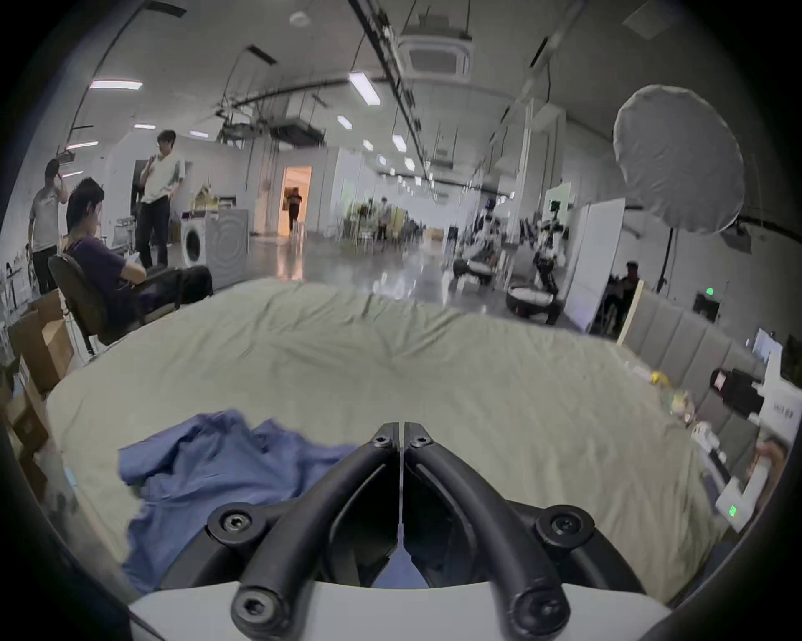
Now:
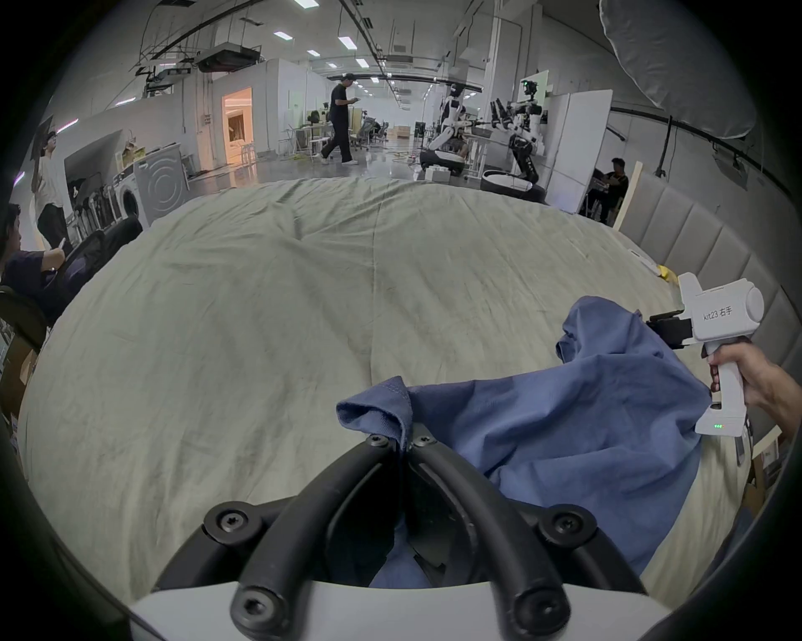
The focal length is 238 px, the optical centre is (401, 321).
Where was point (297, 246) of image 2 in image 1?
[391, 365]
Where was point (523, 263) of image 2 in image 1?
[534, 390]
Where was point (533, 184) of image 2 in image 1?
[553, 297]
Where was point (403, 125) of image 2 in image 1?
[438, 228]
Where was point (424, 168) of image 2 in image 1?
[456, 276]
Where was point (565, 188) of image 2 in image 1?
[582, 299]
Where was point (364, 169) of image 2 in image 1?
[401, 267]
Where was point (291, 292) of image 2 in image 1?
[398, 401]
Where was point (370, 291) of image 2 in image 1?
[445, 407]
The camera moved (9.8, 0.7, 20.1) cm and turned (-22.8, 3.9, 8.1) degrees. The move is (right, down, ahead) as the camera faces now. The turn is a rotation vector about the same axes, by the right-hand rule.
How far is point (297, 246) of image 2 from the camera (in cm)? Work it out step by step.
Same point in image 1: (391, 365)
Lens distortion: too large to triangulate
Estimated depth ~ 33.0 cm
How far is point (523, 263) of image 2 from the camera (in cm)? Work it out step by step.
Same point in image 1: (534, 390)
Lens distortion: too large to triangulate
Estimated depth ~ 35.9 cm
